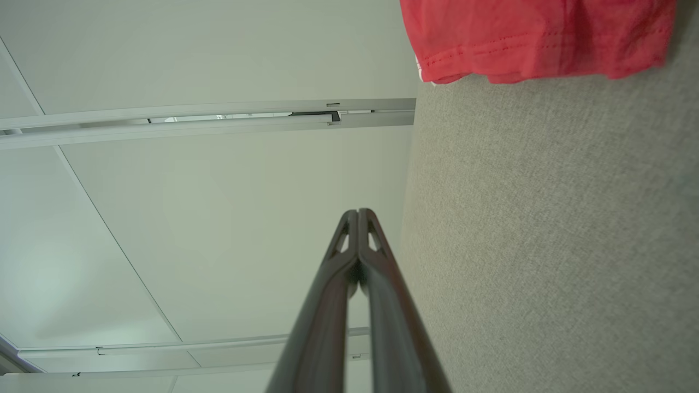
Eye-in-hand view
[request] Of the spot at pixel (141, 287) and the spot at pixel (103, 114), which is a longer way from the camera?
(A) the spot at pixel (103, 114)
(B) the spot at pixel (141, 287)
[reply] B
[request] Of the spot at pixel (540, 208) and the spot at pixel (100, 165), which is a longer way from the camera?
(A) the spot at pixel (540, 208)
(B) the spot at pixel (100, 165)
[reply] B
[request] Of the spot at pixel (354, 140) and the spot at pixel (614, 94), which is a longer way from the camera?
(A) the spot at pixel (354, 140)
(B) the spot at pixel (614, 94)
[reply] A
